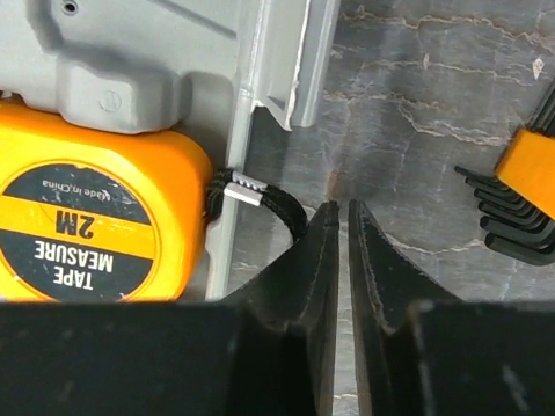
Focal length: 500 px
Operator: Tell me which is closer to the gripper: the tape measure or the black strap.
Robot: The black strap
